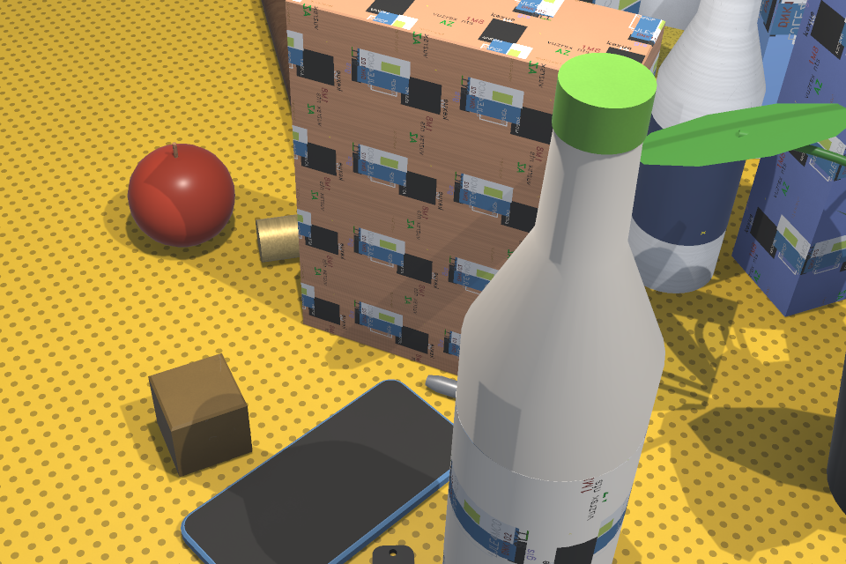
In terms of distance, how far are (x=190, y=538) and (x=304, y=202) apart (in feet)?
0.605

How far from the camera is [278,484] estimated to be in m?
0.592

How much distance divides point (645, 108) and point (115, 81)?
609 millimetres

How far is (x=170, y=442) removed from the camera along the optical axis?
59.4 centimetres

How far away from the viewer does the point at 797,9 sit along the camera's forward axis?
28.98 inches

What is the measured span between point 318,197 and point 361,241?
0.109 ft

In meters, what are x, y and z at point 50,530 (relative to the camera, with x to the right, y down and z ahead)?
(-0.187, 0.125, 0.577)

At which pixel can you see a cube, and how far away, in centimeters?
[201, 414], 58.2 centimeters

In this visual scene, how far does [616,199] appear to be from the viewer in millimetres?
363

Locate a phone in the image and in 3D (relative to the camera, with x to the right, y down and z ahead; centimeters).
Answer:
(330, 486), at (-4.8, 10.5, 59.2)

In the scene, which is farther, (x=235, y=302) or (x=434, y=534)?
(x=235, y=302)

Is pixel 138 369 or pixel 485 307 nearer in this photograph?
pixel 485 307

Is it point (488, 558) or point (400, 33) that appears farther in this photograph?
point (400, 33)

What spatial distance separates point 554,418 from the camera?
40.0cm

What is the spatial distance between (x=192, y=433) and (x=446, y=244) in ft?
0.531

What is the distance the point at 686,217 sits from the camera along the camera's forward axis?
2.211 ft

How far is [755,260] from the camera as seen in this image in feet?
2.357

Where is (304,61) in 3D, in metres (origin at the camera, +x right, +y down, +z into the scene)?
(-0.057, -0.107, 0.555)

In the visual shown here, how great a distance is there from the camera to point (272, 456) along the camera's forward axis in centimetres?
60.7
